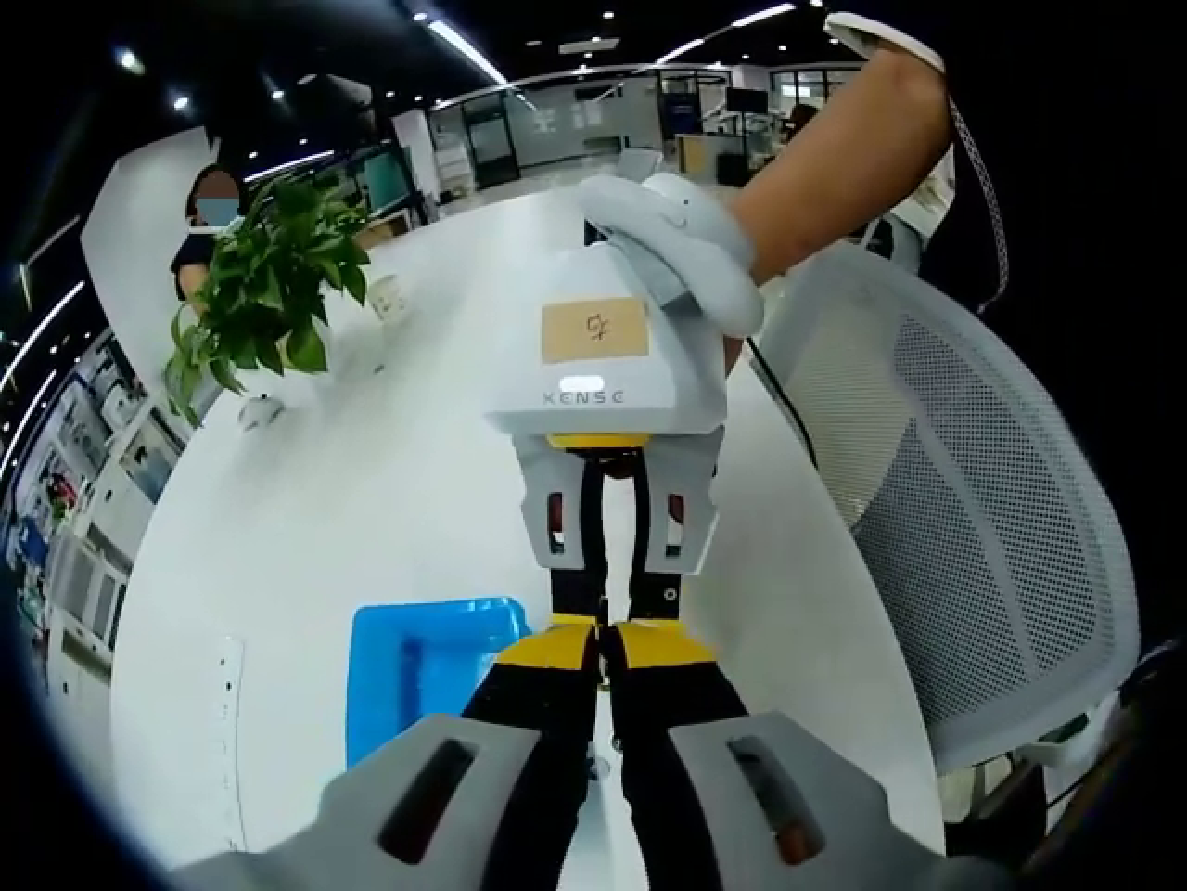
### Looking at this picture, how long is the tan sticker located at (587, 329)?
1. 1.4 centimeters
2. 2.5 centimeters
2.

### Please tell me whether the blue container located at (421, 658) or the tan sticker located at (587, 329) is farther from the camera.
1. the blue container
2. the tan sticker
1.

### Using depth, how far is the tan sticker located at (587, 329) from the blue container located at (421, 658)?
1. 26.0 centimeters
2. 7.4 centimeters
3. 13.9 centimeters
1.

